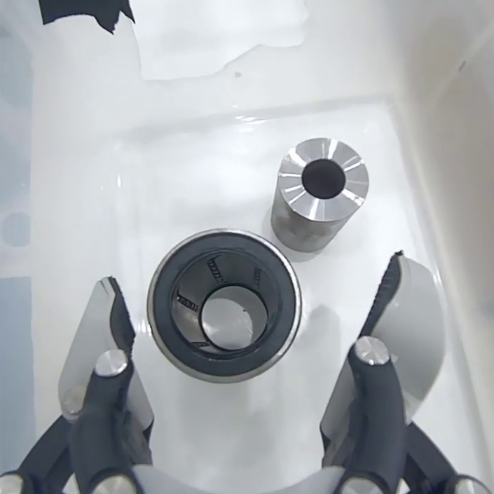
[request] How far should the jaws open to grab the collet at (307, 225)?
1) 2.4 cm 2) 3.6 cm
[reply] 2
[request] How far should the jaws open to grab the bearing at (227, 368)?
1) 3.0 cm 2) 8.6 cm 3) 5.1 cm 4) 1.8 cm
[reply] 3
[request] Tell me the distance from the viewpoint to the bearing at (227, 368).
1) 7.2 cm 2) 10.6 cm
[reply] 2
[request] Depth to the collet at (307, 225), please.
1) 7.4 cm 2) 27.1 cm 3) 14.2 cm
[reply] 3
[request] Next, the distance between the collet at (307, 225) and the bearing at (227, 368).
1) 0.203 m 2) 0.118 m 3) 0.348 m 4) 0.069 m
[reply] 4
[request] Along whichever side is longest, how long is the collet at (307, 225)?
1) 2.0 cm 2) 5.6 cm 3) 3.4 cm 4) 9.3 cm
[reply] 2
